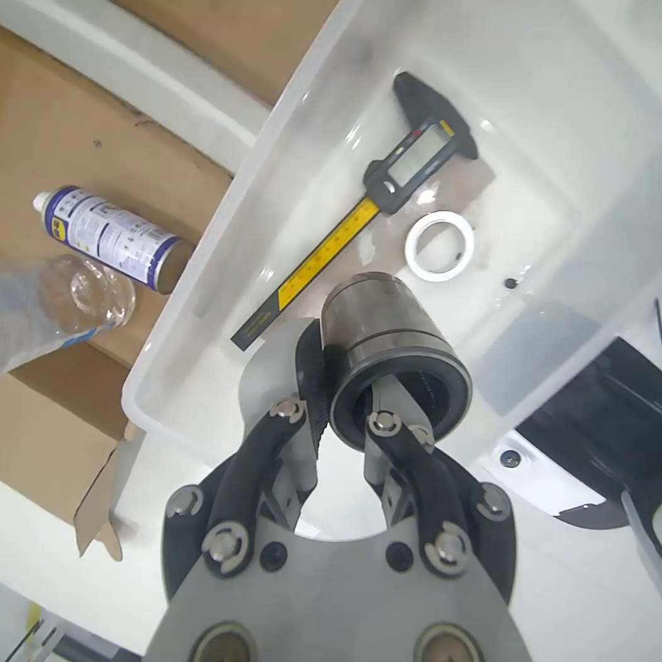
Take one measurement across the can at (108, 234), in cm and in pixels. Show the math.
True size ~ 3.9 cm
Edges: (96, 259), (122, 209)
Size in pixels = sqrt((122 - 96)**2 + (259 - 209)**2) = 56 px
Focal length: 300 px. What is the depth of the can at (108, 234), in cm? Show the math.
Distance = focal length * true size / size in pixels = 300 * 3.9 / 56 = 20.9 cm
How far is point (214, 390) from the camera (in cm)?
28.4
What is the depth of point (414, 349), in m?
0.107
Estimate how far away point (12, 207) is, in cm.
23.4
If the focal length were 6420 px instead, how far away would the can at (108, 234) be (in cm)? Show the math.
Distance = focal length * true size / size in pixels = 6420 * 3.9 / 56 = 447.1 cm
